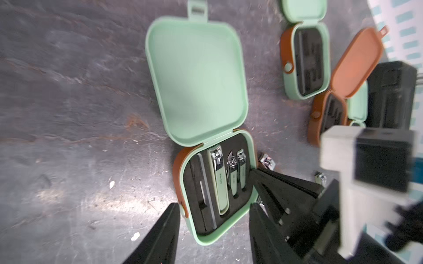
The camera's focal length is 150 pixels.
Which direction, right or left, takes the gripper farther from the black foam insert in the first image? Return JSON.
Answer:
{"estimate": "left"}
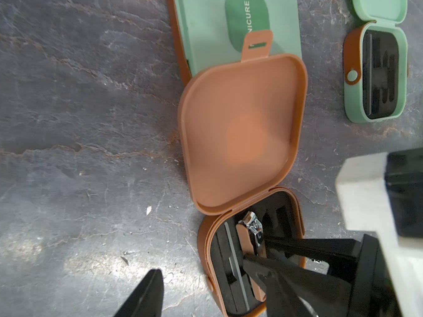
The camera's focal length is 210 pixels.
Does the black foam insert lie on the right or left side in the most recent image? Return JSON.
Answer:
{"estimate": "right"}
